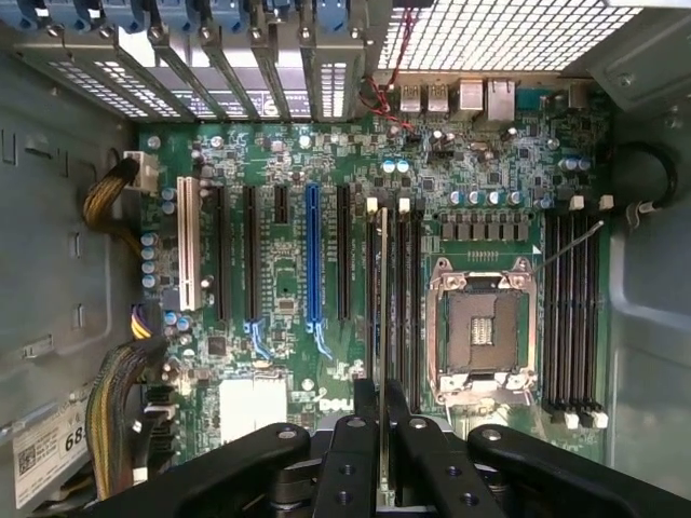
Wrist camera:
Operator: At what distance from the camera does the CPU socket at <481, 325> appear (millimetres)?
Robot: The depth is 293 millimetres.
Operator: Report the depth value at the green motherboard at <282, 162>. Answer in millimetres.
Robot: I'd estimate 284 millimetres.
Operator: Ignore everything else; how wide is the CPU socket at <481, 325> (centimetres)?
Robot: Probably around 8 centimetres.
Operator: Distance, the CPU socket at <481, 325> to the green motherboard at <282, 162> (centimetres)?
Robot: Looks like 18 centimetres.
